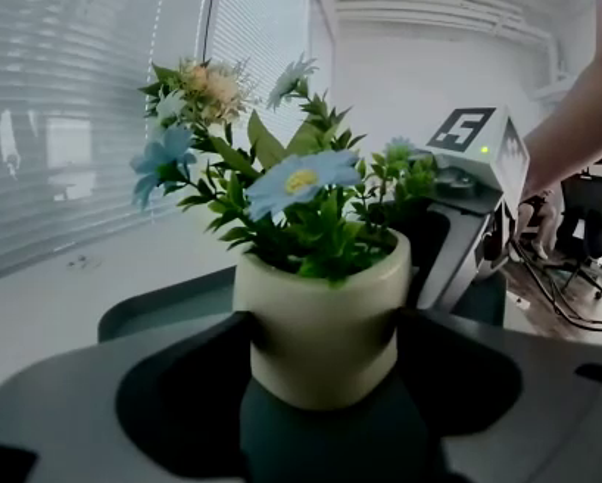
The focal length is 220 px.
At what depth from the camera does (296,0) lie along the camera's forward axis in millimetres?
890

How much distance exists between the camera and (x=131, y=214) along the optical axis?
458mm

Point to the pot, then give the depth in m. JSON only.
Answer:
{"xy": [318, 333], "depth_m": 0.085}

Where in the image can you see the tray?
(149, 311)

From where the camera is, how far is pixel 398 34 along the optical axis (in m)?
1.922

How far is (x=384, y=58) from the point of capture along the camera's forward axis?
6.840ft

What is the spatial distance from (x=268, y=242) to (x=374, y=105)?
293.6 centimetres

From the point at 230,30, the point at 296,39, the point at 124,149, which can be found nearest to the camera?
the point at 124,149

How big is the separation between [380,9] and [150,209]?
3112 mm

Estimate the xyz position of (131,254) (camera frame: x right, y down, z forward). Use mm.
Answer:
(-302, 31, 353)

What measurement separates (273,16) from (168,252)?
3.770ft

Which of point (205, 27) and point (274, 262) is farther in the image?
point (205, 27)

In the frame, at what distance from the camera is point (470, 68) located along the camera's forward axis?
178.6 centimetres

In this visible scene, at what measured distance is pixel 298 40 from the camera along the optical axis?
1063 mm

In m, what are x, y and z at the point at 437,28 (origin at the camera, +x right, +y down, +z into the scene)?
(1.753, -2.745, 1.718)

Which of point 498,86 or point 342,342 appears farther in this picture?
point 498,86

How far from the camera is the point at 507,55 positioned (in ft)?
4.906

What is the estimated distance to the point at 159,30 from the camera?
341mm

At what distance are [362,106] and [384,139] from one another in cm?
50.6
